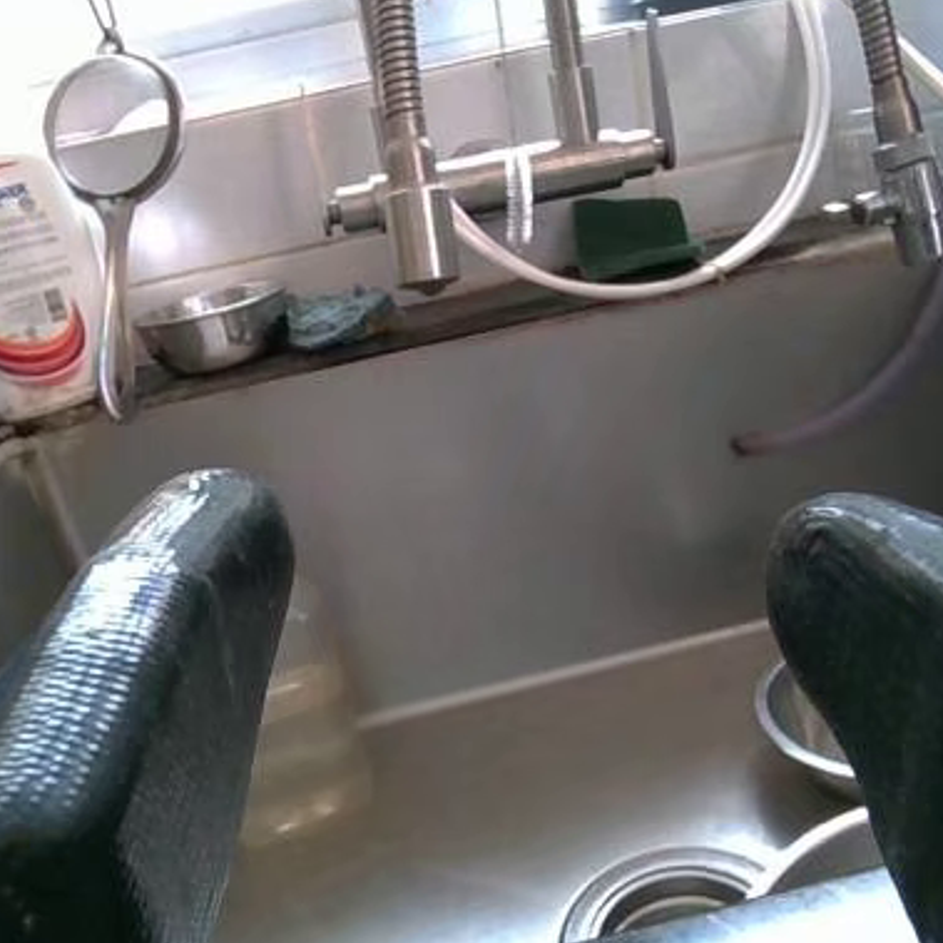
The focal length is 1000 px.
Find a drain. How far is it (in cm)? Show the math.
Position in the image: (680, 882)
Edge pixels: (570, 908), (757, 865)
Apparent span = √((757 - 570)² + (908 - 865)²) = 192 px
Physical span ≈ 8.6 cm
Depth = focal length × physical span / apparent span = 1000 × 8.6 / 192 = 44.8 cm
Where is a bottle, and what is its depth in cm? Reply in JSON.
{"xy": [1, 267], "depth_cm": 49.6}
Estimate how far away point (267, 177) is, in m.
0.555
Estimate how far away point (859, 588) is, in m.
0.085
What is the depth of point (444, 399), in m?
0.541
